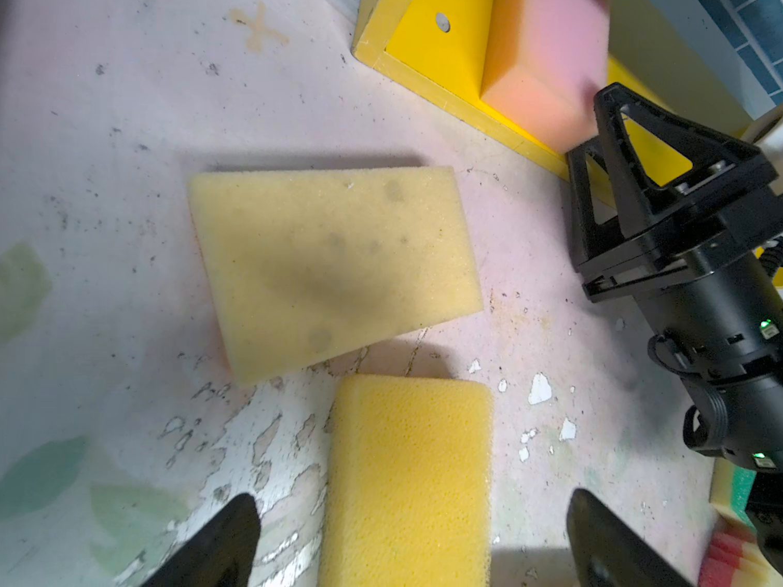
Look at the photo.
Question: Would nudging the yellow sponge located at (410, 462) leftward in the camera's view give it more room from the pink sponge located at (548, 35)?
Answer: yes

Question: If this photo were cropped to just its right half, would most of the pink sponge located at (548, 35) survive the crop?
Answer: yes

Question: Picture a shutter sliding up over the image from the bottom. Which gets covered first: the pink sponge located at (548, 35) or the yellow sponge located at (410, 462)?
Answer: the yellow sponge

